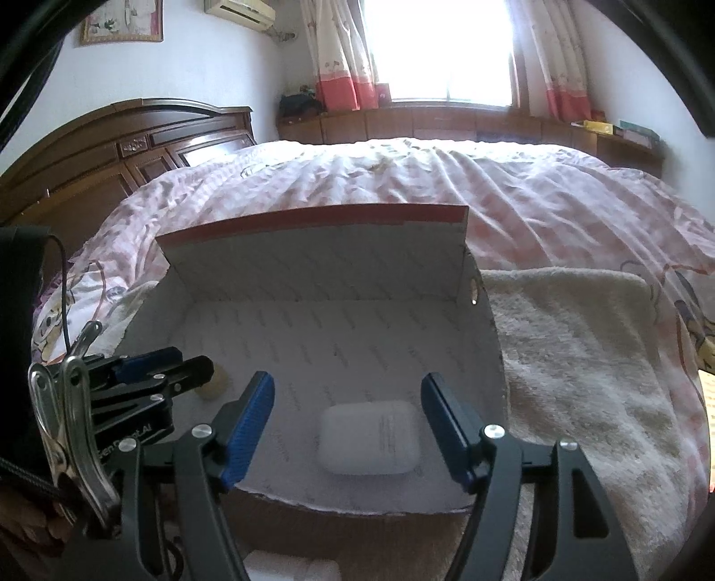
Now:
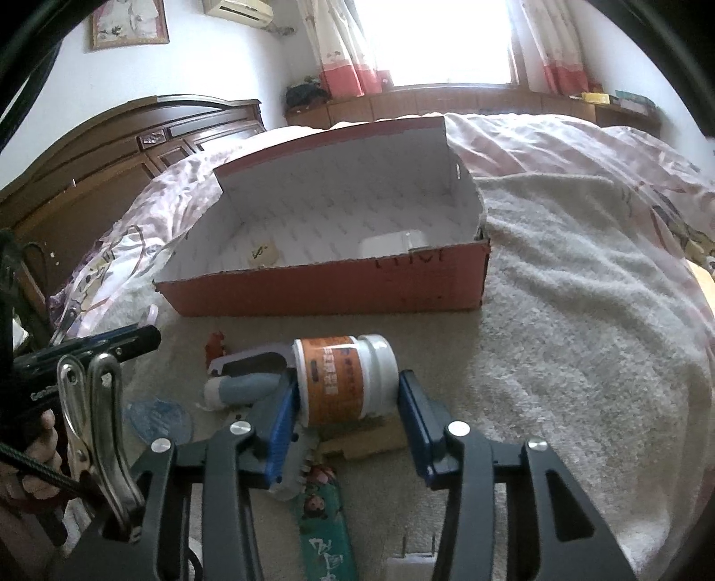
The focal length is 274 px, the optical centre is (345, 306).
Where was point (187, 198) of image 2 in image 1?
[155, 228]
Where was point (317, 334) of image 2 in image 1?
hidden
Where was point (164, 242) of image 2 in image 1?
[126, 286]
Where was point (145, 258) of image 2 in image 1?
[105, 304]
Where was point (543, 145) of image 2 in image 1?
[567, 213]
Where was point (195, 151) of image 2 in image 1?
[176, 162]
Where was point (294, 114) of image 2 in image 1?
[286, 125]
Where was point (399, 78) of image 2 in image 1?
[397, 94]
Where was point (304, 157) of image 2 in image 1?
[261, 239]
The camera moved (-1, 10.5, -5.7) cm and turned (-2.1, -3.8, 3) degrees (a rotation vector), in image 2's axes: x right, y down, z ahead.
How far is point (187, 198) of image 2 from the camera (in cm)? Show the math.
Match in image 1: (155, 228)
Lens distortion: too large to triangulate
Depth by eye ≈ 59.5 cm
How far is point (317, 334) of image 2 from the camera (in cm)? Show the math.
Match in image 1: hidden, so can't triangulate
Depth by eye ≈ 18.5 cm
